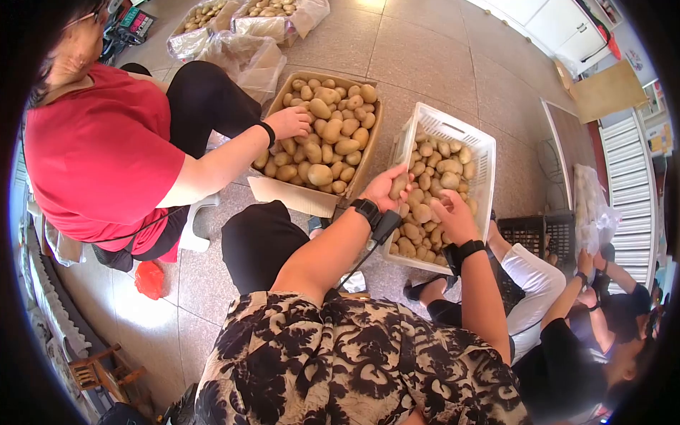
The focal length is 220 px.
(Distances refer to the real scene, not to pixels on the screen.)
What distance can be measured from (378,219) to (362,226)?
38 millimetres

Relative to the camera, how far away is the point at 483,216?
1.898 ft

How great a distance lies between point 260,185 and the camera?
2.068 feet

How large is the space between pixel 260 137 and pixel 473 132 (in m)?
0.658

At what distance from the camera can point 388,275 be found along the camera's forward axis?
0.808 metres

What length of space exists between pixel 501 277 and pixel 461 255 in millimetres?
739

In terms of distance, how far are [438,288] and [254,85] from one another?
98.7 centimetres

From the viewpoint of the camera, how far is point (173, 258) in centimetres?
54.7

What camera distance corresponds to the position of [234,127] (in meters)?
0.526

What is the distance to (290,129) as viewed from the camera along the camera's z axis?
21.23 inches

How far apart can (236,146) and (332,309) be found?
1.186ft

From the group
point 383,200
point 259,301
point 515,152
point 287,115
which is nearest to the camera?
point 259,301

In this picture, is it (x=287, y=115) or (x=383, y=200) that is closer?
(x=383, y=200)

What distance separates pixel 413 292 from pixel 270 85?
0.927 meters

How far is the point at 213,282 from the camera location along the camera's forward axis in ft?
2.503

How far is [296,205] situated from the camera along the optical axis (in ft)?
2.269

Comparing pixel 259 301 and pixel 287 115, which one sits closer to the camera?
pixel 259 301

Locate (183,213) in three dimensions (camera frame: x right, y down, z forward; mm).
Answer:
(-389, 5, 448)

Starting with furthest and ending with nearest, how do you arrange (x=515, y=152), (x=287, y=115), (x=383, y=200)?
(x=515, y=152) > (x=287, y=115) > (x=383, y=200)

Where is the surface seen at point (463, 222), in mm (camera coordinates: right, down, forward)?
(233, 20, 370)

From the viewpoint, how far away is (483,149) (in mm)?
648

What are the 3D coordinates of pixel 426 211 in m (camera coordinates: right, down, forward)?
(0.243, -0.001, 0.585)
